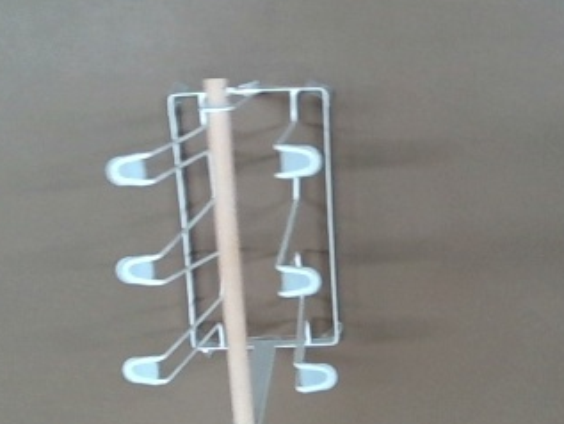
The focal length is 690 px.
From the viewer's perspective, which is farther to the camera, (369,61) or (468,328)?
(468,328)

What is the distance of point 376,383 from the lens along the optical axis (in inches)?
24.92

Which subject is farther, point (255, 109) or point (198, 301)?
point (198, 301)

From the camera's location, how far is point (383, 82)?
1.883 feet

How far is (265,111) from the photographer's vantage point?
1.917 feet

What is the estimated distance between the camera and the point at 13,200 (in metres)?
0.622

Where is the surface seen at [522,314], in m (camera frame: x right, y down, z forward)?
(0.217, 0.092, 0.607)

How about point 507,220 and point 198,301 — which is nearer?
point 507,220

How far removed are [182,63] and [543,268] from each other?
359 millimetres

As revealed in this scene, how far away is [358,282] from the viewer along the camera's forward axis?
2.013ft

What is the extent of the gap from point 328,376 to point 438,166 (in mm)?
219

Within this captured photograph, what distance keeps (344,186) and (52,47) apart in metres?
0.271

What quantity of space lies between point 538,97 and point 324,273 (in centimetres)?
23.6

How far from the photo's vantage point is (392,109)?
57.8 cm

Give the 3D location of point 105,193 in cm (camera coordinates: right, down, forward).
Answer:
(-15.4, -1.6, 61.5)

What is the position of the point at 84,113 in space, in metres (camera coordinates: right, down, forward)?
(-0.168, -0.084, 0.601)

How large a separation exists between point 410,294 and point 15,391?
1.259 feet

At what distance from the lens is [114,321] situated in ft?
2.101

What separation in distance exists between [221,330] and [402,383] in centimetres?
17.5

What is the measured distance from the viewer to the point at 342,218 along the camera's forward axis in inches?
23.70

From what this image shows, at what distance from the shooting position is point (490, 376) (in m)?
0.622
